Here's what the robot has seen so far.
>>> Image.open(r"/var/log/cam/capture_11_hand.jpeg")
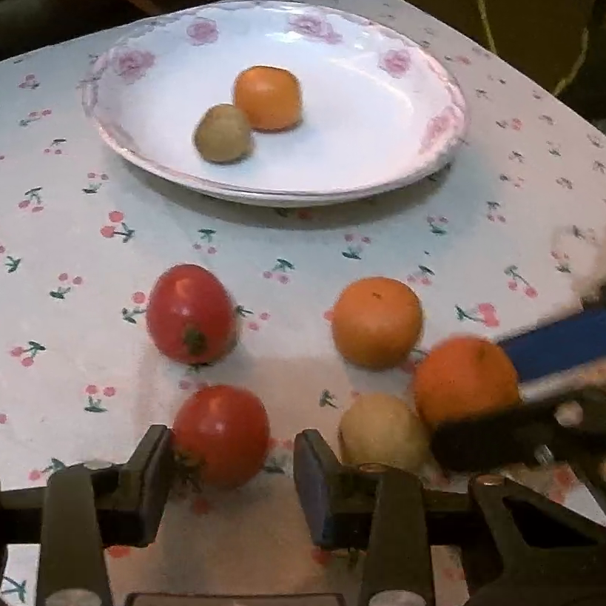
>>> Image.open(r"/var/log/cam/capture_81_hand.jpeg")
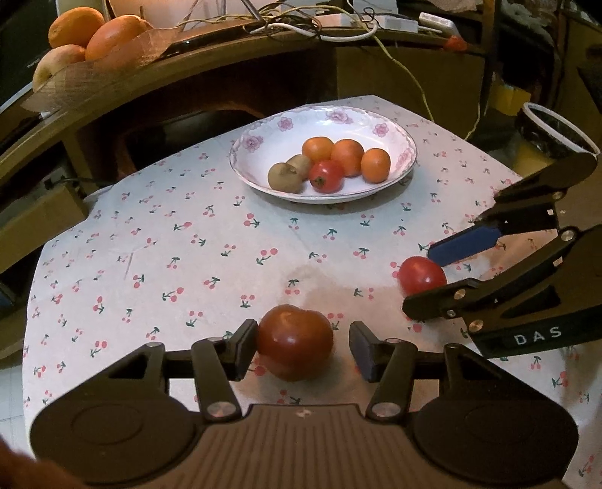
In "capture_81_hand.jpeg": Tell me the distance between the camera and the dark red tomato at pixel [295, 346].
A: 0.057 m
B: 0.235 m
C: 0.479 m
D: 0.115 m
D

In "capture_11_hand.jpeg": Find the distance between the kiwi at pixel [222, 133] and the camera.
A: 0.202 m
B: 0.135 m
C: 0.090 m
A

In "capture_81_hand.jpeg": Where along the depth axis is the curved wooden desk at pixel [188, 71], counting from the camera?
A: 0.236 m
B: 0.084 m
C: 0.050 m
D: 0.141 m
A

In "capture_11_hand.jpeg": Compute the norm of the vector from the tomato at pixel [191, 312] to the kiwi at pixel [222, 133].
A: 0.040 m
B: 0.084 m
B

